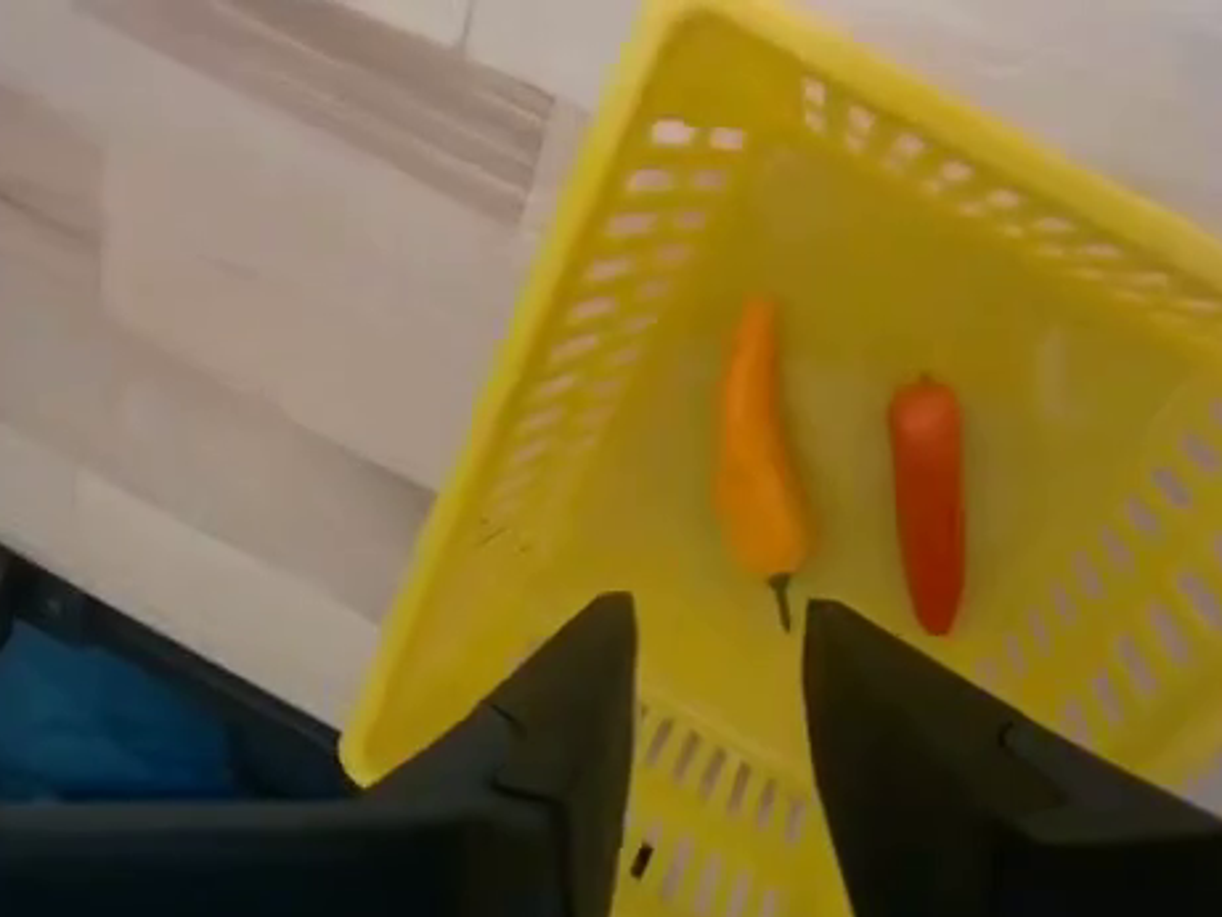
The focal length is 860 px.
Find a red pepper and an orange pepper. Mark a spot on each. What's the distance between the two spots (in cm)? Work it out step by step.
Red pepper: at (929, 499), depth ≈ 15.7 cm
Orange pepper: at (756, 457), depth ≈ 16.6 cm
Offset in the image plane ≈ 3.1 cm
Depth offset = 16.6 - 15.7 = 0.9 cm
Total distance = √(offset in the image plane² + depth offset²) = √(3.1² + 0.9²) = 3.2 cm
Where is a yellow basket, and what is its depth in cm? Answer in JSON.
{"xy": [589, 345], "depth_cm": 14.1}
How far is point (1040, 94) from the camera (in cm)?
13.9
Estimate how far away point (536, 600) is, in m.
0.199
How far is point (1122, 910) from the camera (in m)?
0.047
